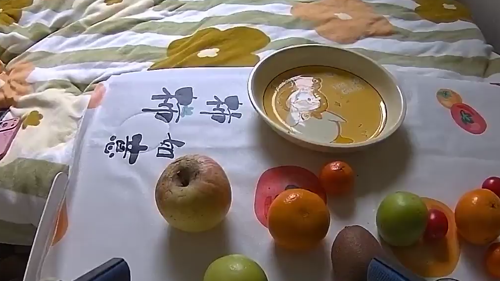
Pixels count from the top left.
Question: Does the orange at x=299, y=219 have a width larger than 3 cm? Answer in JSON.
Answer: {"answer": true}

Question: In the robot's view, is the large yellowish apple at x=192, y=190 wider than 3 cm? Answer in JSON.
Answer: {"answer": true}

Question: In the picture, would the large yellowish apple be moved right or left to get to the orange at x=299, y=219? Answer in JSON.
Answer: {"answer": "right"}

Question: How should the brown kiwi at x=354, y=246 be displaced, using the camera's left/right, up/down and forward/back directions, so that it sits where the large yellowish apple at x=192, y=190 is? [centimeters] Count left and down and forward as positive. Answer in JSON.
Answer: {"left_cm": 14.6, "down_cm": -5.1, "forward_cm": 0.5}

